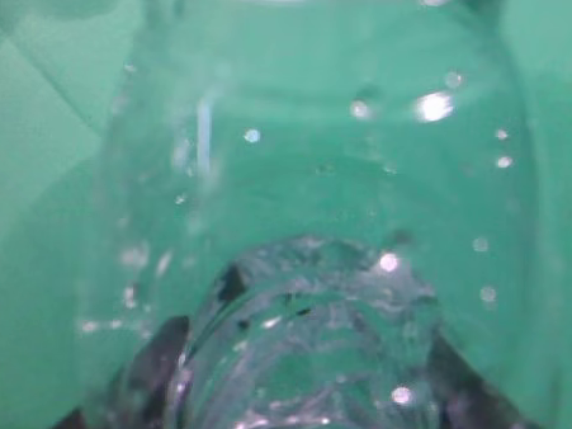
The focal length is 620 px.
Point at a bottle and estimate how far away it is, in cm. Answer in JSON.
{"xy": [325, 141], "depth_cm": 26.8}
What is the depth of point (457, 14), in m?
0.339
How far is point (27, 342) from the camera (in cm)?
19.6
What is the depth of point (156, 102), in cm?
27.7
